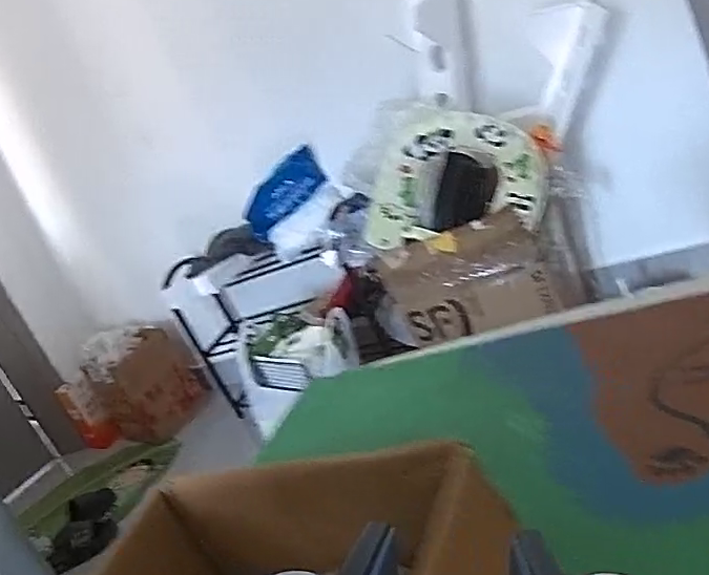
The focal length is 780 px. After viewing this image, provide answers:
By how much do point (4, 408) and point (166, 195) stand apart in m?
1.085

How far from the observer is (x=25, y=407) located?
276.6cm

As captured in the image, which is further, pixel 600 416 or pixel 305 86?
pixel 305 86

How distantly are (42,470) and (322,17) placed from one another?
196.2 centimetres

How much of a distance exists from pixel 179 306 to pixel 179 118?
0.552 metres

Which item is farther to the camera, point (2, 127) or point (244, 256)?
point (2, 127)

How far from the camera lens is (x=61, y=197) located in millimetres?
2525

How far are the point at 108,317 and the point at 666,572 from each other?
2.625m

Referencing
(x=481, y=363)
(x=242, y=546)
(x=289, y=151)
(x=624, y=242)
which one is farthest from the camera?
(x=289, y=151)

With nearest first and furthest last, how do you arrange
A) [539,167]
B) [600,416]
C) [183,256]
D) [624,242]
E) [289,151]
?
[600,416], [539,167], [624,242], [289,151], [183,256]

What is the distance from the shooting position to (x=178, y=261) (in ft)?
8.092

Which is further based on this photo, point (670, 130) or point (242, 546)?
point (670, 130)

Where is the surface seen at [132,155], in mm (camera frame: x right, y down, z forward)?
(-685, -410, 2335)

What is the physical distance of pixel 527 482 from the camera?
0.388 metres

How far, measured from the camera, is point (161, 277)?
252.8 cm

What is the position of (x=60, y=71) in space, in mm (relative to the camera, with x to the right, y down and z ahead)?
(-931, -683, 2285)

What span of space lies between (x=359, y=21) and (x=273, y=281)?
2.442 feet

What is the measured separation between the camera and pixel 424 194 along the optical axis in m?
1.692

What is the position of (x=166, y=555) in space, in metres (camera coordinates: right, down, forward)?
(-0.084, 0.114, 0.321)

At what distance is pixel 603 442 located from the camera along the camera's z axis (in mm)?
387

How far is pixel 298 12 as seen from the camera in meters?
1.924

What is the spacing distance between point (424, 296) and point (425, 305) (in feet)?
0.095

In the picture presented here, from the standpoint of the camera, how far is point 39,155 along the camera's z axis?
2477 millimetres
